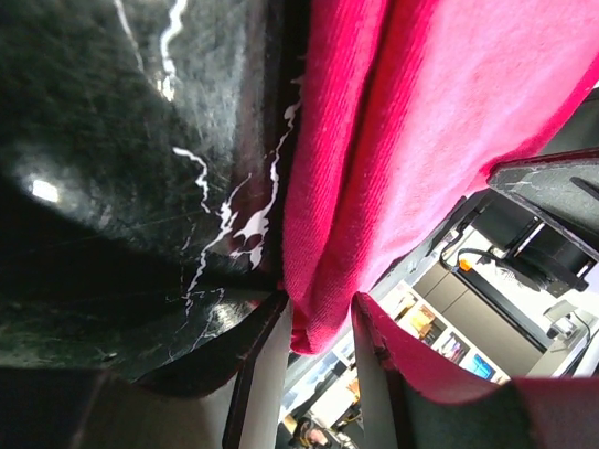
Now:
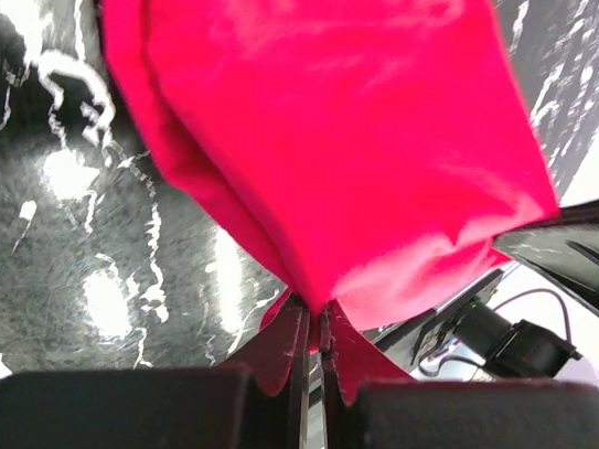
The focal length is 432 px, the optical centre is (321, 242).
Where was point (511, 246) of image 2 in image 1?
moved
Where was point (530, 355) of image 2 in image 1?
[559, 253]
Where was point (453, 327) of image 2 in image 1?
[475, 217]
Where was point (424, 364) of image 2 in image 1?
[432, 254]
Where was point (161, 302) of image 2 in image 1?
[260, 239]
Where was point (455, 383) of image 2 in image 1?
on the gripper
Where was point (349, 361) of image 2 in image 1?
on the gripper
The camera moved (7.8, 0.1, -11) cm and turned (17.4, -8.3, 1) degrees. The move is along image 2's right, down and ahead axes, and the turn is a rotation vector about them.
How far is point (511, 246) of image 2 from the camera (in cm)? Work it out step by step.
Match in image 1: it moved, so can't triangulate
Depth by eye ≈ 22.8 cm
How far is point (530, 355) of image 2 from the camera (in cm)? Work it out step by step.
Match in image 1: (559, 253)
Lens distortion: small
Corrected for the turn = (559, 253) rotated by (-17.4, 8.3, -1) degrees = (668, 393)
Shift in x = 668 - 530 = 138 px
Pixels from centre = 668 - 321 = 347 px
Depth = (focal length × move right - pixels from centre × move ahead) / shift = (432 × 7.8 - 347 × (-11)) / 138 = (3369.6 - (-3817)) / 138 = 7186.6 / 138 = 52.1 cm
